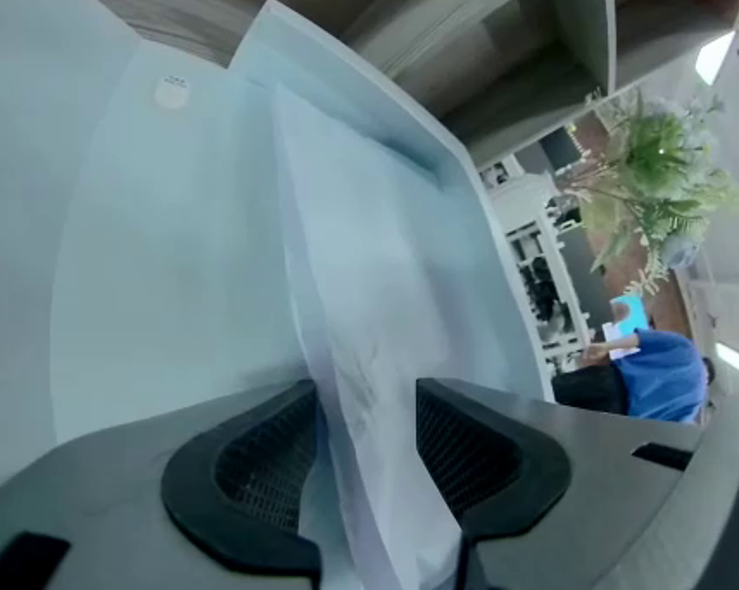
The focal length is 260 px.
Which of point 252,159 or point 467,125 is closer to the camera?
point 252,159

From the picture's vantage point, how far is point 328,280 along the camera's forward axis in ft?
0.38

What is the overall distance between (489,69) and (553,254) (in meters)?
2.13

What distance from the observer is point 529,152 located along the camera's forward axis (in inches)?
76.53

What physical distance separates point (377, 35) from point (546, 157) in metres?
2.47

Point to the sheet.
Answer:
[354, 382]

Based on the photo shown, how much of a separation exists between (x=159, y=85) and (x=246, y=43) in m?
0.05

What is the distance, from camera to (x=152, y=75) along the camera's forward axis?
0.261ft

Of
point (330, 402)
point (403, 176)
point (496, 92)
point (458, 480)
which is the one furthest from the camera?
point (496, 92)

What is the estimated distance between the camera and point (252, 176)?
11.4 cm

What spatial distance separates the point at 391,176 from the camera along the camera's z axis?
15.1cm

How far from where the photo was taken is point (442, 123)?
40.8cm

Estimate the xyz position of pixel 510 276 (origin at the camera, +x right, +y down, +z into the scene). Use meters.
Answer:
(0.110, -0.012, 0.191)

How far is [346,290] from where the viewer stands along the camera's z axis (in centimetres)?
11.9

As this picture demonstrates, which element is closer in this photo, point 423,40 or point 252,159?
point 252,159

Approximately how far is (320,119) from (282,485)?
0.20m

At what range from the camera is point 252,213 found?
0.363 ft

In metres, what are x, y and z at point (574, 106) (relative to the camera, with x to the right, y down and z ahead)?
(0.308, -0.266, 0.265)
